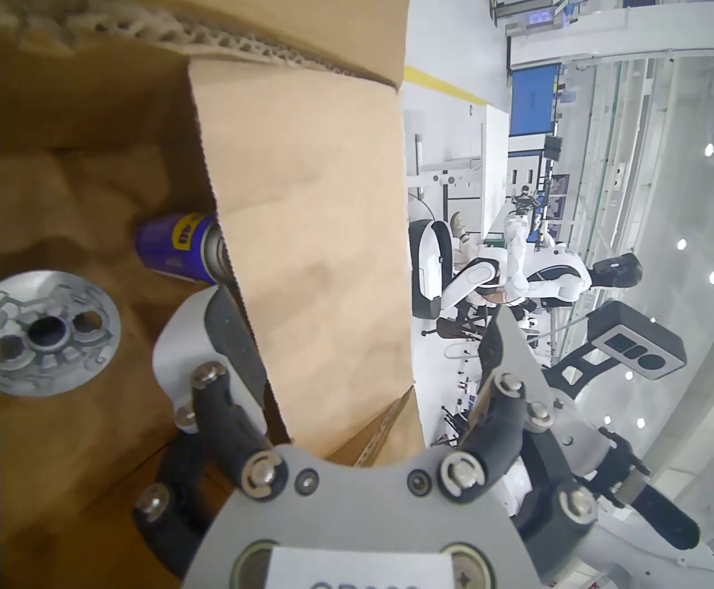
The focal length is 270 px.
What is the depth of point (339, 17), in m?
0.098
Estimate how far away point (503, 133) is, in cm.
149.9
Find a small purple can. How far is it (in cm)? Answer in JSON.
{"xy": [179, 246], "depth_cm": 13.9}
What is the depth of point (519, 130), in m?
4.867
